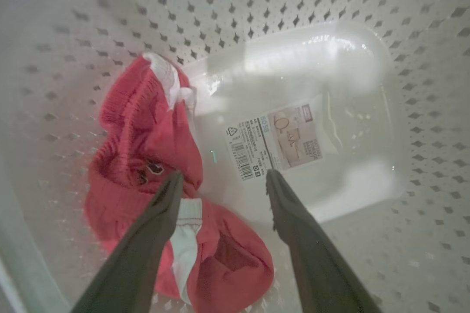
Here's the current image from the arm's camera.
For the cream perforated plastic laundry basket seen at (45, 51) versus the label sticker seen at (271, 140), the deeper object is the label sticker.
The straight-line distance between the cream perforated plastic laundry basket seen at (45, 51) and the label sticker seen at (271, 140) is 18.1 cm.
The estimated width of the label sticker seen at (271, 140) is 6.1 cm.
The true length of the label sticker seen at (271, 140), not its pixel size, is 9.0 cm.
